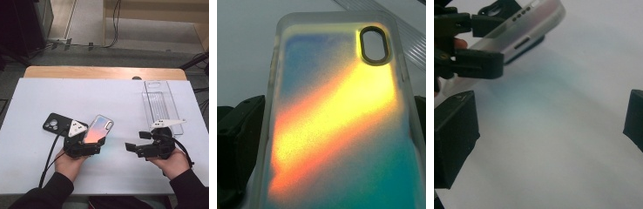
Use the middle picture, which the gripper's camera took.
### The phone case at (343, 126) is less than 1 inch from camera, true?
Nope

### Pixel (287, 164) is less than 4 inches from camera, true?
Yep

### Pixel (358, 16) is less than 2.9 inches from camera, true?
Nope

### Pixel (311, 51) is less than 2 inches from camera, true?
Nope

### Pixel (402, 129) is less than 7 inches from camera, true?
Yep

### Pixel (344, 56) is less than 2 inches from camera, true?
Nope

